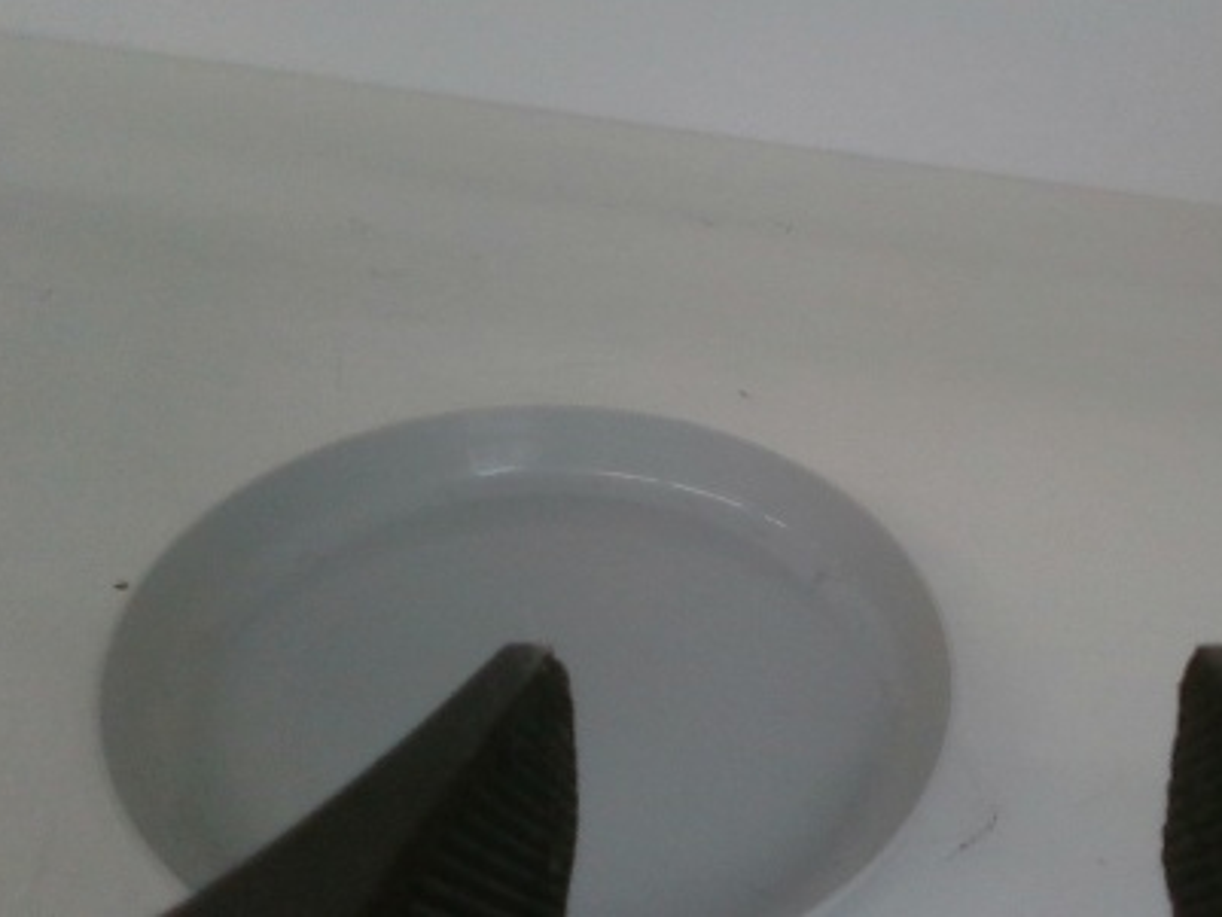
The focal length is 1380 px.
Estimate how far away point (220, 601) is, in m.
0.33
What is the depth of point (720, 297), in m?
0.50
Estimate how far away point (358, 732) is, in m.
0.30
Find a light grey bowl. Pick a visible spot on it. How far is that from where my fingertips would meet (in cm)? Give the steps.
Where the fingertips would meet: pixel (888, 732), depth ≈ 11.9 cm
Light grey bowl: pixel (611, 534), depth ≈ 37.5 cm
Forward = object depth - fingertip depth = 37.5 - 11.9 = 25.6 cm
Right of the fingertips ≈ -6.1 cm
Down from the fingertips ≈ 1.4 cm
Distance = sqrt(forward^2 + right^2 + down^2) = sqrt(25.6^2 + (-6.1)^2 + 1.4^2) = 26.4 cm
